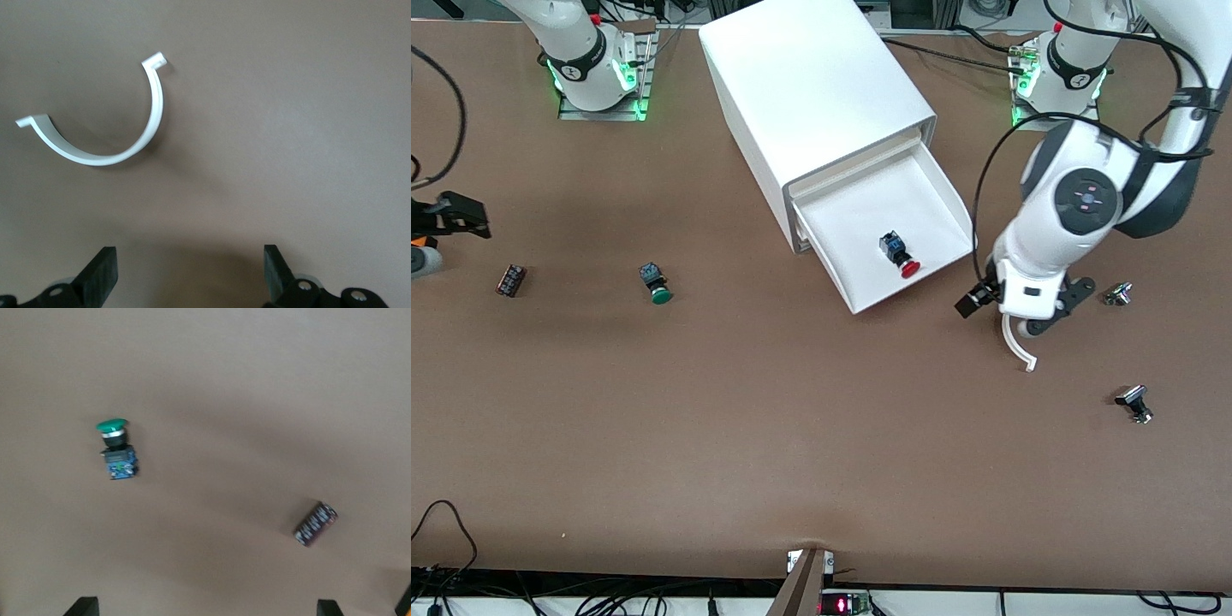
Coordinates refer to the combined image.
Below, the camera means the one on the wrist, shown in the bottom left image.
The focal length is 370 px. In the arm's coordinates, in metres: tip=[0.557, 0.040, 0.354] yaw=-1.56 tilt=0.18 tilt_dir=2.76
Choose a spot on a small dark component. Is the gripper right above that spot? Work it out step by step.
Small dark component: pixel (315, 524)
Where the gripper would land: (243, 444)
Offset right in the picture ≈ 0.100 m
Offset up in the picture ≈ -0.107 m
Picture right, in the arm's axes = (cos(yaw), sin(yaw)) = (cos(-1.56), sin(-1.56)) = (0.011, -1.000)
Picture up, in the arm's axes = (-sin(yaw), cos(yaw)) = (1.000, 0.011)
Move = offset right * picture right + offset up * picture up = 0.100 * (0.011, -1.000) + (-0.107) * (1.000, 0.011) = (-0.106, -0.101) m
New position = tip + move = (0.557, 0.040) + (-0.106, -0.101) = (0.451, -0.061) m
Distance to move = sqrt((-0.106)^2 + (-0.101)^2) = 0.146 m
Lined up (within 0.02 m)? 0.146 >= 0.02, so no
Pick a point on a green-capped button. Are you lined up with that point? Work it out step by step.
Green-capped button: pixel (116, 449)
Where the gripper would land: (243, 444)
Offset right in the picture ≈ -0.170 m
Offset up in the picture ≈ -0.002 m
Picture right, in the arm's axes = (cos(yaw), sin(yaw)) = (cos(-1.56), sin(-1.56)) = (0.011, -1.000)
Picture up, in the arm's axes = (-sin(yaw), cos(yaw)) = (1.000, 0.011)
Move = offset right * picture right + offset up * picture up = -0.170 * (0.011, -1.000) + (-0.002) * (1.000, 0.011) = (-0.004, 0.170) m
New position = tip + move = (0.557, 0.040) + (-0.004, 0.170) = (0.553, 0.210) m
Distance to move = sqrt((-0.004)^2 + 0.170^2) = 0.170 m
Lined up (within 0.02 m)? 0.170 >= 0.02, so no
